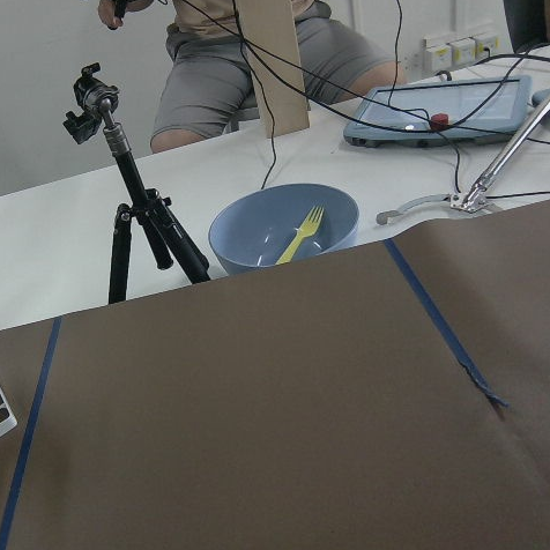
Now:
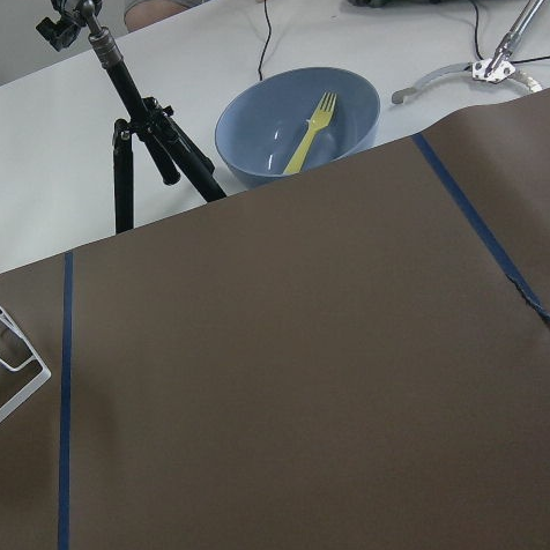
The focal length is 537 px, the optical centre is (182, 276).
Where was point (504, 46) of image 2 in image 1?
[479, 183]
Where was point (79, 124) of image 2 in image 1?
[94, 222]
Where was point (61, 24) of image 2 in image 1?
[82, 117]
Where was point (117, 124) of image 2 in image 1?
[120, 208]
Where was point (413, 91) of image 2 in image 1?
[396, 214]
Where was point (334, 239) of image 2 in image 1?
[302, 321]
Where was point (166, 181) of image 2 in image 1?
[160, 266]
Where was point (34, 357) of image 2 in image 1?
[4, 405]
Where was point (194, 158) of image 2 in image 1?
[186, 244]
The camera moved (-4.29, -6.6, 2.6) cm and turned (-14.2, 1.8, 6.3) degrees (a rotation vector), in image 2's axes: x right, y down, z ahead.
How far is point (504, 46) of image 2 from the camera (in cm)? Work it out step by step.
Match in image 1: (479, 183)
Lens distortion: small
Corrected for the turn = (479, 183) rotated by (14.2, -1.8, -6.3) degrees = (461, 5)
Disparity in x = 461 − 504 = -43 px
Pixels from centre = 461 − 182 = 279 px
Depth = (focal length × move right − pixels from centre × move ahead) ÷ disparity = (537 × (-4.29) − 279 × 2.6) ÷ (-43) = (-2303.73 − 725.4) ÷ (-43) = -3029.13 ÷ (-43) = 70.4 cm
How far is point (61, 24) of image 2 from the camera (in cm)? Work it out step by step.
Match in image 1: (82, 117)
Lens distortion: small
Corrected for the turn = (82, 117) rotated by (14.2, -1.8, -6.3) degrees = (25, -29)
Disparity in y = -29 − 24 = -53 px
Pixels from centre = -29 − 276 = -305 px
Depth = (focal length × move down − pixels from centre × move ahead) ÷ disparity = (537 × (-6.6) − (-305) × 2.6) ÷ (-53) = (-3544.2 − (-793)) ÷ (-53) = -2751.2 ÷ (-53) = 51.9 cm
